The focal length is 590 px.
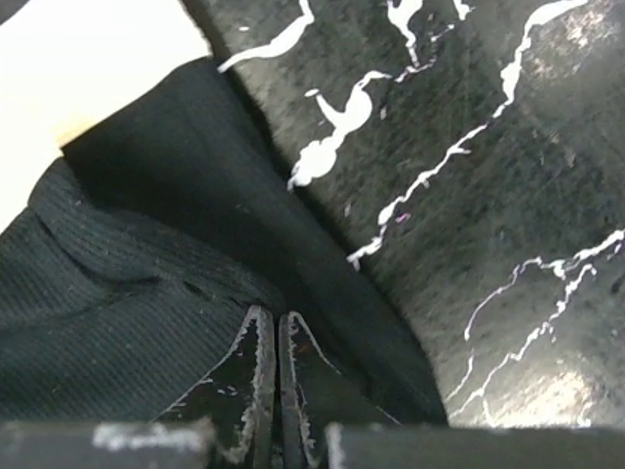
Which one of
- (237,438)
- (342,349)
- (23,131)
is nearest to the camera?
(237,438)

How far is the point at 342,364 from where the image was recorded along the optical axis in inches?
6.05

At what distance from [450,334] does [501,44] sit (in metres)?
0.075

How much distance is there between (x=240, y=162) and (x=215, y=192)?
0.010m

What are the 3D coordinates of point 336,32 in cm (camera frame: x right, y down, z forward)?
(0.6, -5.0, 14.7)

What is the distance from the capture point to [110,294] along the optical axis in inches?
5.64

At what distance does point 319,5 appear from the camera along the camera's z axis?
14.6 cm

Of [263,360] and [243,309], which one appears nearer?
[263,360]

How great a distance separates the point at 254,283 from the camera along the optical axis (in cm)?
14.4

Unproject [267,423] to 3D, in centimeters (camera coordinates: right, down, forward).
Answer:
(-0.6, 2.6, 7.9)

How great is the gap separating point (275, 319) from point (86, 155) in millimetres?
63

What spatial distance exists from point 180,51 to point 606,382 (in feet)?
0.457

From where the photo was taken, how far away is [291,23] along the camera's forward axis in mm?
148

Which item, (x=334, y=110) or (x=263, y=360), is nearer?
(x=263, y=360)

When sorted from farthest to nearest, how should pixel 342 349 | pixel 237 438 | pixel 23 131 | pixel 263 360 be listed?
pixel 342 349 → pixel 23 131 → pixel 263 360 → pixel 237 438

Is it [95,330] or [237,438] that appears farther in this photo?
[95,330]

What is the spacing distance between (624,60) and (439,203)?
54 mm

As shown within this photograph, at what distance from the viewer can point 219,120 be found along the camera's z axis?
0.148 m

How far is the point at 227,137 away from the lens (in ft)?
0.487

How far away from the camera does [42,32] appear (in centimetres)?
14.2

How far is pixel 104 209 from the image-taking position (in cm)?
13.8

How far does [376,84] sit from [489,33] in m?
0.029

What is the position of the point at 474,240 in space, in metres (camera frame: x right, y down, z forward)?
(0.042, 0.002, 0.154)
